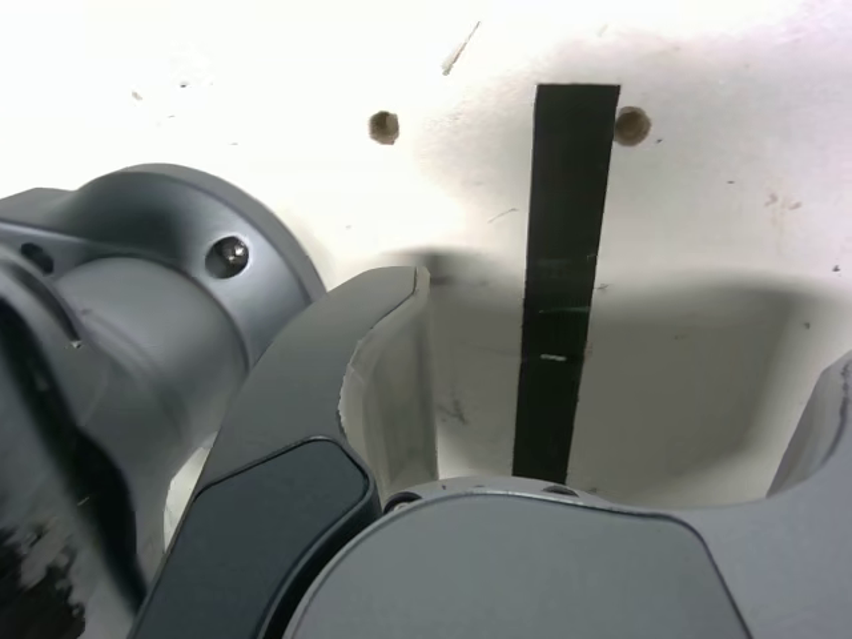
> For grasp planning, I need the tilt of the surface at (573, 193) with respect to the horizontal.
approximately 0°
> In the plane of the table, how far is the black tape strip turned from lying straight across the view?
approximately 88°
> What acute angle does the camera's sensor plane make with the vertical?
approximately 57°
